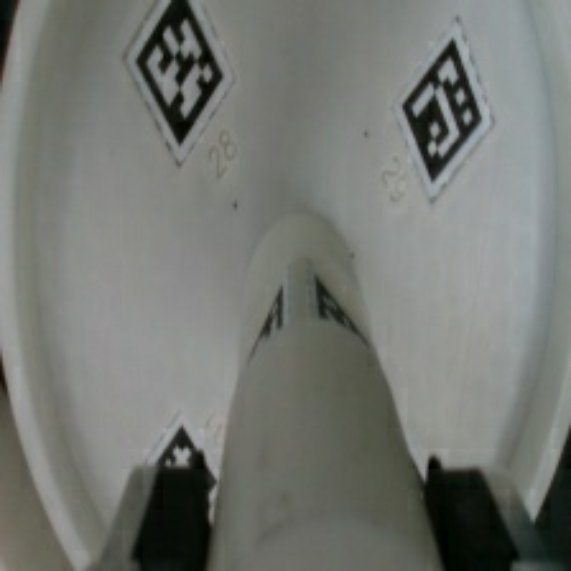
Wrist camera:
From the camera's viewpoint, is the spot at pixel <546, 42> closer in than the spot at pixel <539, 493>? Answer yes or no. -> yes
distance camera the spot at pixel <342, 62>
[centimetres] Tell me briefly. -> Close to 13.5 centimeters.
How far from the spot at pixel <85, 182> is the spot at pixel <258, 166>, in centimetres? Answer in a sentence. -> It comes to 5.9 centimeters.
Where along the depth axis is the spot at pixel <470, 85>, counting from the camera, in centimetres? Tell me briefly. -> 13.8 centimeters or so.
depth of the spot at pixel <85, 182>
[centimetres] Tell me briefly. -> Roughly 13.9 centimeters.
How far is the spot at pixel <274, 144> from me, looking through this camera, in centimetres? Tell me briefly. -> Estimated at 13.9 centimeters.
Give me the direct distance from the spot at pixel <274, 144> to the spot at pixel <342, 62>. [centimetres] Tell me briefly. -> About 2.8 centimeters, straight-line.
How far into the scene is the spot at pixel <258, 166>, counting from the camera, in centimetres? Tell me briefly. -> Estimated at 14.1 centimeters.
